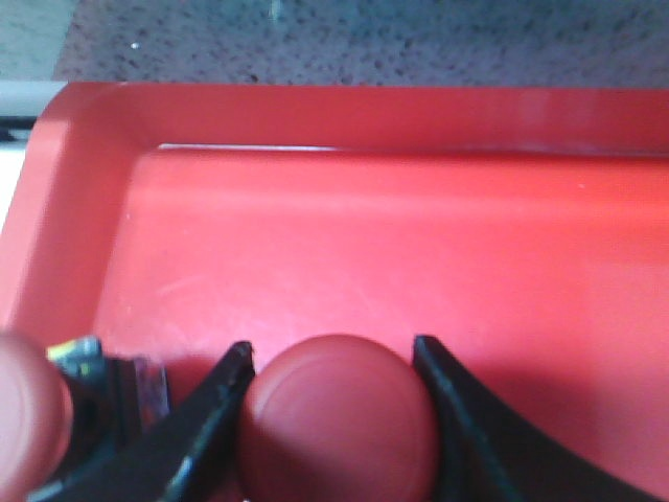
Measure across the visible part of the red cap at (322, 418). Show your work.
Actual size ~ 3.1 cm
Opposite edges: (241, 418), (434, 418)
Size in pixels = 434 - 241 = 193 px
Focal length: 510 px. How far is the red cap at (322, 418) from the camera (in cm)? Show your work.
Depth = focal length * actual size / size in pixels = 510 * 3.1 / 193 = 8.2 cm
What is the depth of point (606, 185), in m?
0.185
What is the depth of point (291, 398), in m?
0.090
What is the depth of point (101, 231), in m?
0.190
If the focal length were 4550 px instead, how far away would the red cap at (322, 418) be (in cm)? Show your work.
Depth = focal length * actual size / size in pixels = 4550 * 3.1 / 193 = 73.1 cm
